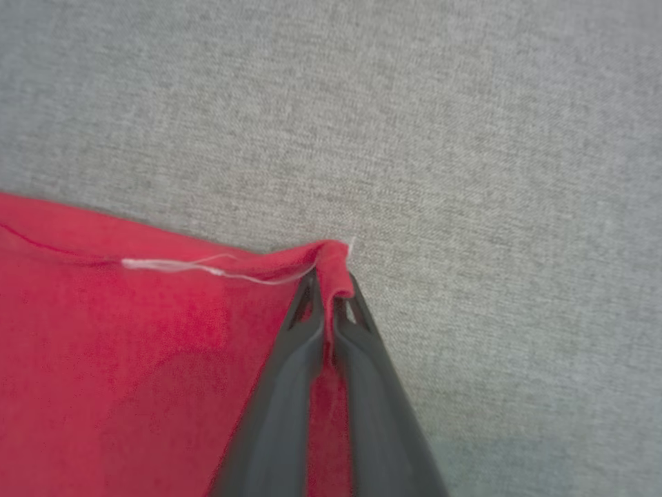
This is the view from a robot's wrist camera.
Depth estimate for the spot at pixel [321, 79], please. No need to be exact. 112 mm.
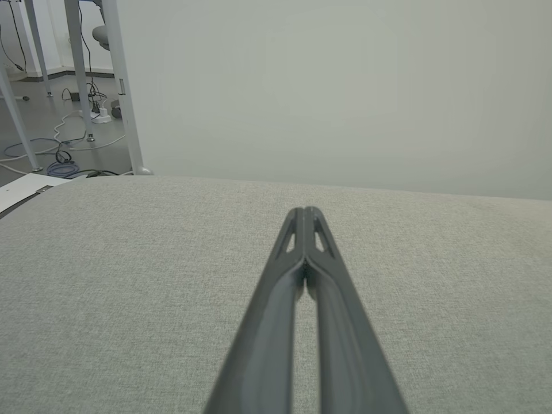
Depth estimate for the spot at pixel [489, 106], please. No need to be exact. 598 mm.
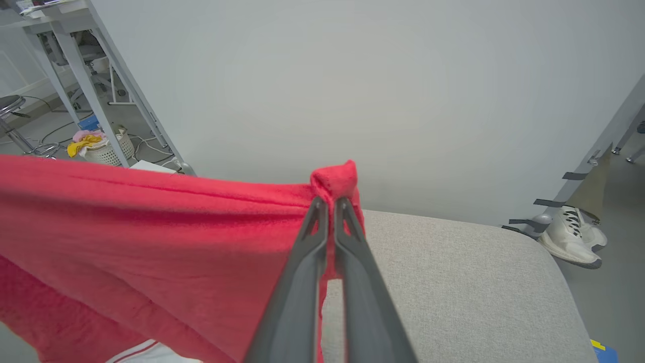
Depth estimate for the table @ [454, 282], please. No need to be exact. 401 mm.
